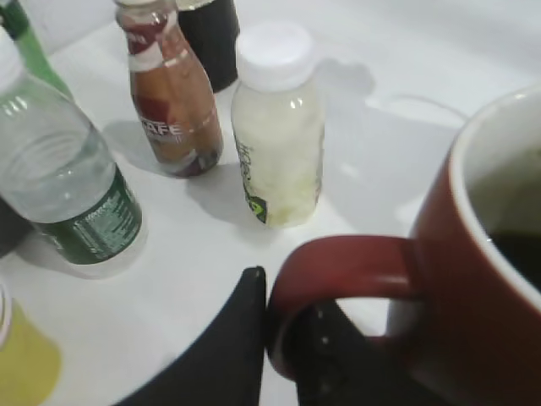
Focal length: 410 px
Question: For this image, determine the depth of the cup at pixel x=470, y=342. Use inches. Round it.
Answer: 3 inches.

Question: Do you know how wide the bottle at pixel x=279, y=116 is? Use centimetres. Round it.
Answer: 5 centimetres.

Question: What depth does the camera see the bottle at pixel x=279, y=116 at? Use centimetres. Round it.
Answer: 22 centimetres.

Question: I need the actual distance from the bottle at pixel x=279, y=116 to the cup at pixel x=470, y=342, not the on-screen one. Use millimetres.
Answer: 156 millimetres.

